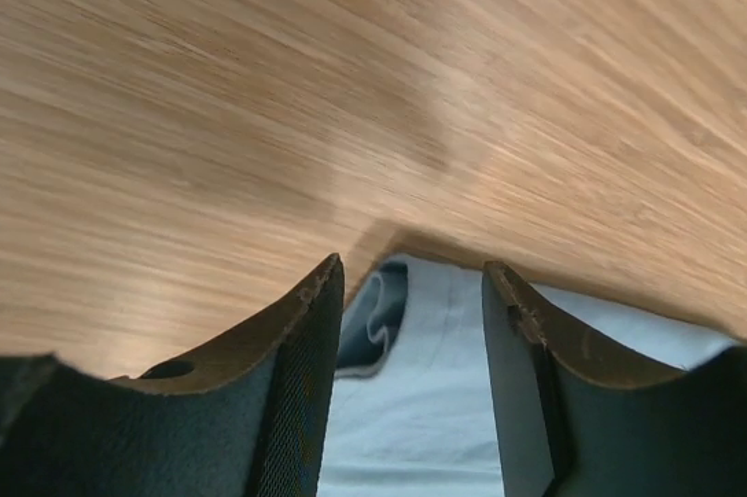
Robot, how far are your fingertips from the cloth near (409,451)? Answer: About 5.9 inches
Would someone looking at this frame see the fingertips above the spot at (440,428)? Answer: Yes
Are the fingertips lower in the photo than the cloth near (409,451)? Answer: No
